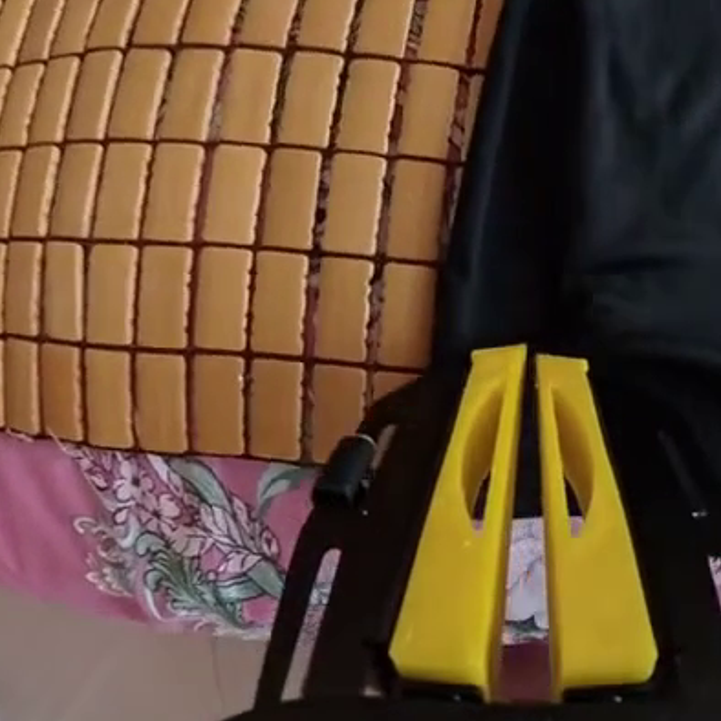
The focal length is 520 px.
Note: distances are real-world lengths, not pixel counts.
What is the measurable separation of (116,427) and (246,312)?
0.083m

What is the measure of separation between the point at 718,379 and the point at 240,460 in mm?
224

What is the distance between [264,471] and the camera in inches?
9.39

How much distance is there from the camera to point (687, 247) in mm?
199

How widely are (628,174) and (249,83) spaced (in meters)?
0.177

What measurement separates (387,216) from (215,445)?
126mm

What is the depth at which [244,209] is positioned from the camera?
225 millimetres

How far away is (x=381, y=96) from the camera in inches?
8.44

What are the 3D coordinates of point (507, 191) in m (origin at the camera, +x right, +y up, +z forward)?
(0.059, 0.072, 0.205)

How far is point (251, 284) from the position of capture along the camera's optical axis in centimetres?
22.9

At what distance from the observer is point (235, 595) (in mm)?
250

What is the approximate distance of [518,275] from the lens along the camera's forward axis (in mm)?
207

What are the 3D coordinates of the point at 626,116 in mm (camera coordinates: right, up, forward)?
(113, 112, 193)

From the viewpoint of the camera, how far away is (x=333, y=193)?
8.70 inches

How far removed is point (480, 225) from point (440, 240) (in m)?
0.019

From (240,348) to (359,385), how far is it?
0.180 ft

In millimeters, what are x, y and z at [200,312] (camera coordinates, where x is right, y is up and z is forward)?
(-72, 21, 230)

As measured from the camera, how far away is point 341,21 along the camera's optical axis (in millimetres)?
212
